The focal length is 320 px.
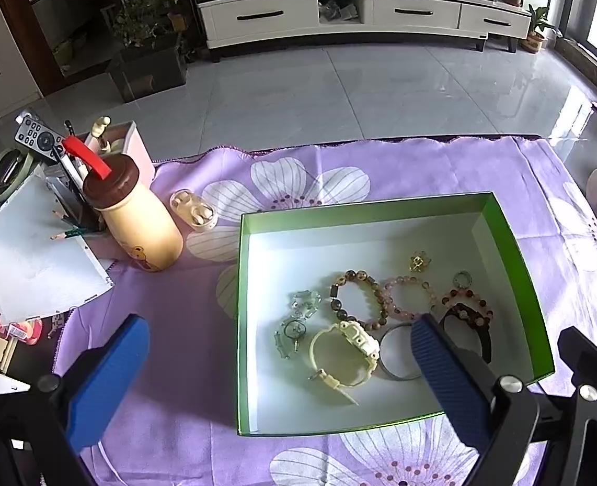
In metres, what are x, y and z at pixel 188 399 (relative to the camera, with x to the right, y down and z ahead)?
(-0.107, 0.159, 0.281)

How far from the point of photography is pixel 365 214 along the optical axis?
321 mm

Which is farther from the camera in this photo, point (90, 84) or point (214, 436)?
point (90, 84)

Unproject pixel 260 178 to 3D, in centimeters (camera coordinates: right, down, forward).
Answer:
(-5.3, -8.9, 43.5)

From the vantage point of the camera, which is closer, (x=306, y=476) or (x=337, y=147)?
(x=306, y=476)

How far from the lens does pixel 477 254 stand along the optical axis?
343mm

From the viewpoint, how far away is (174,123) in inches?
49.62

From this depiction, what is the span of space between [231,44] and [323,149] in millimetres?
1390

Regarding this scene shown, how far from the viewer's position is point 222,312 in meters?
0.332

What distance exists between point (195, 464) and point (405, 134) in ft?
3.870

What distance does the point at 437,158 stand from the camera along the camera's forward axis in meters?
0.437

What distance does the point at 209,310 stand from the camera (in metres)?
0.335

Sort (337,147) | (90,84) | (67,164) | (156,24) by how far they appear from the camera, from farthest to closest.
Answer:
(90,84), (156,24), (337,147), (67,164)

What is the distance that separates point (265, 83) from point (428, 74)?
822 millimetres

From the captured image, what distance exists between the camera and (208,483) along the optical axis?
0.235 meters

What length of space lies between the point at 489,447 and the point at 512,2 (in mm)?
2445

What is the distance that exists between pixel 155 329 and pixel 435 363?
0.311 metres

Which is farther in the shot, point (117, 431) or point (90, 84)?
point (90, 84)

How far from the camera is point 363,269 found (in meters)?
0.348

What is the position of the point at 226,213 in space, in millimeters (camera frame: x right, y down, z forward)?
(-93, -37, 405)

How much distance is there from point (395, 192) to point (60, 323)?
1.563 feet

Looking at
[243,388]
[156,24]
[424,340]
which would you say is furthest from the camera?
[156,24]

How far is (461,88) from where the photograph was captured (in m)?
1.294
